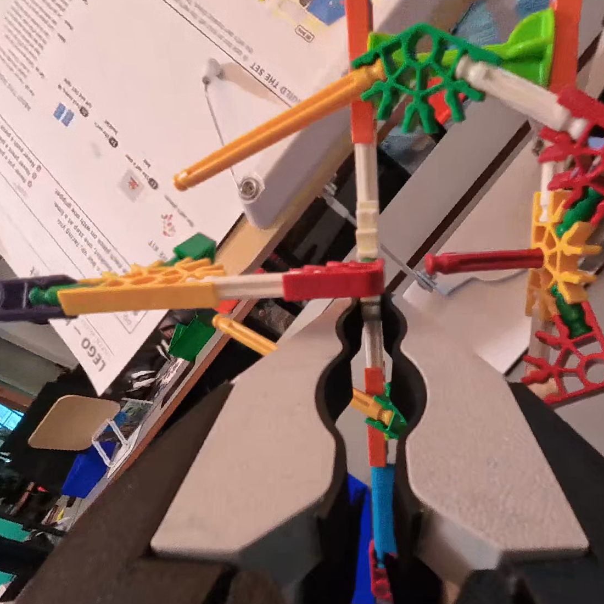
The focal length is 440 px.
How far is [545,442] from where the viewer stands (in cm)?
7.2

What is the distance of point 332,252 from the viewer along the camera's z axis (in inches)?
56.99

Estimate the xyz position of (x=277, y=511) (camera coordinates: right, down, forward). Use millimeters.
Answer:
(-3, 32, 67)

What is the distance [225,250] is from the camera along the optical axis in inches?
10.38

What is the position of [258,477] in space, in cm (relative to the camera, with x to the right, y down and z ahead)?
(-0.7, 3.0, 7.3)

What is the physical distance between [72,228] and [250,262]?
13.7 centimetres

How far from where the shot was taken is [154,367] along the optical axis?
2242mm

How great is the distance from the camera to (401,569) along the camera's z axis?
146 millimetres

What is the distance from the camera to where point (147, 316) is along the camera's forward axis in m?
0.28

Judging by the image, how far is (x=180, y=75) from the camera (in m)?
0.29

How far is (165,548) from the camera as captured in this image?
0.07m

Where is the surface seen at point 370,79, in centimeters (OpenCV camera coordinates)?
(1.9, -5.7, 11.9)

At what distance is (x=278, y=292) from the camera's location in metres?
0.11
